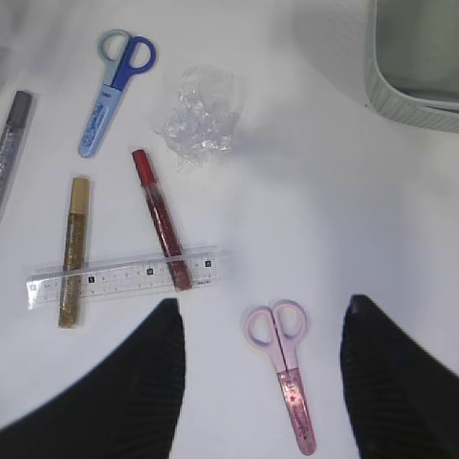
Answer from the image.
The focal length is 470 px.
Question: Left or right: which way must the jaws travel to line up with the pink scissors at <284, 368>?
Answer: Right

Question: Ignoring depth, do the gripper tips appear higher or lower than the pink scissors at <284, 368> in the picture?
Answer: Higher

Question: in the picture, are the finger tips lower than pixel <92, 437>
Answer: No

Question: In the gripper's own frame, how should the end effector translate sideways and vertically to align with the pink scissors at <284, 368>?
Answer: 2.3 centimeters right, 20.9 centimeters down

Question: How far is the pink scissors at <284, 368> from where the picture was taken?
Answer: 39.3 centimeters

